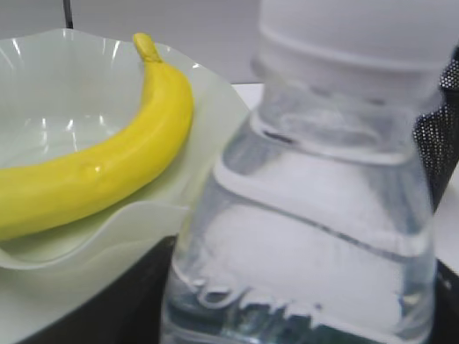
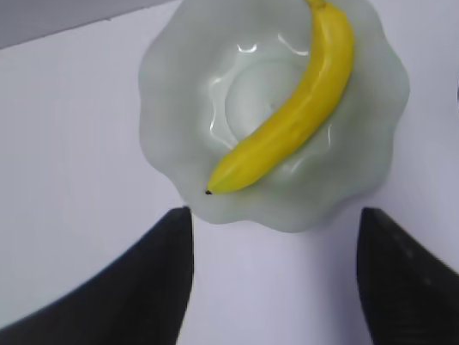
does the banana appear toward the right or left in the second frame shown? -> right
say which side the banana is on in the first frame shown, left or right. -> left
